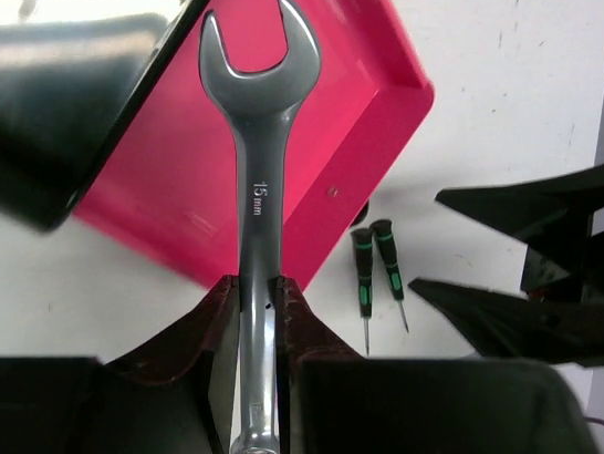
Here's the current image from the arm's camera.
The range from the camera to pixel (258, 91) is 113 millimetres.
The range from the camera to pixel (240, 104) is 114 millimetres.
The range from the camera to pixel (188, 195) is 223 millimetres.
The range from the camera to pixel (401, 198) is 445 millimetres.
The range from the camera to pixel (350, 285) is 441 millimetres.
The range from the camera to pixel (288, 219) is 267 millimetres.
